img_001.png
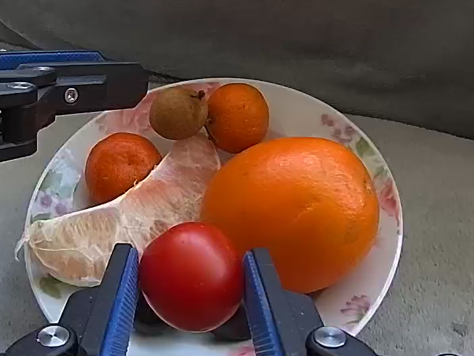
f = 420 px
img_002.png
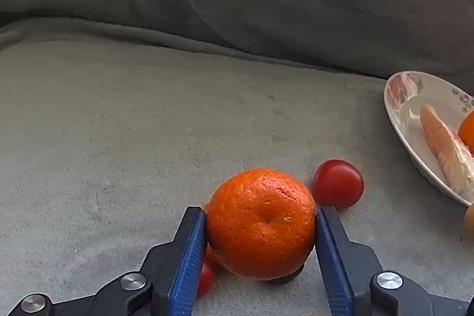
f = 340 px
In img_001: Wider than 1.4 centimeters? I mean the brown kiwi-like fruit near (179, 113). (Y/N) Y
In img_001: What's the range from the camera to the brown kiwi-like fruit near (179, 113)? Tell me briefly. The brown kiwi-like fruit near (179, 113) lies at roughly 21.2 centimeters from the camera.
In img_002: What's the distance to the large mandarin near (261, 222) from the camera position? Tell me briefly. The distance from the camera to the large mandarin near (261, 222) is 10.7 centimeters.
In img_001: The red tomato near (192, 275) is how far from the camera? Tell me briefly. The range from the camera to the red tomato near (192, 275) is 11.2 centimeters.
